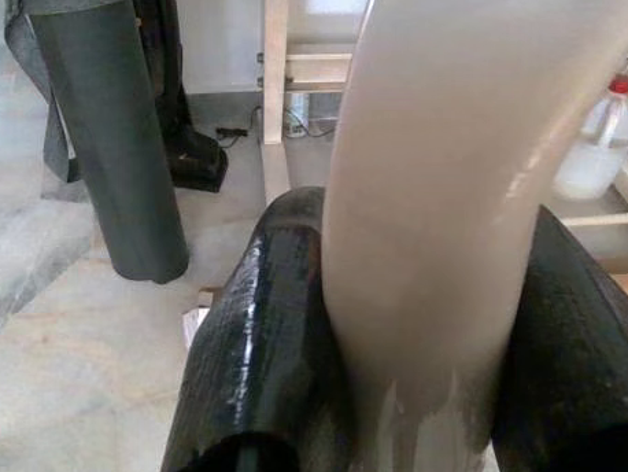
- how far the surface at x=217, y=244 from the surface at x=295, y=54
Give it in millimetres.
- Around 375 millimetres.
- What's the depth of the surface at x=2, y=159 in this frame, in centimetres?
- Around 116.3 centimetres.
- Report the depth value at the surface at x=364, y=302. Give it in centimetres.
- Around 5.9 centimetres.
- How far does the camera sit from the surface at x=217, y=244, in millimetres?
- Around 1034 millimetres.
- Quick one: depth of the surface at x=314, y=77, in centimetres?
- Around 104.9 centimetres.
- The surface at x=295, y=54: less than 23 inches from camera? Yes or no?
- No.
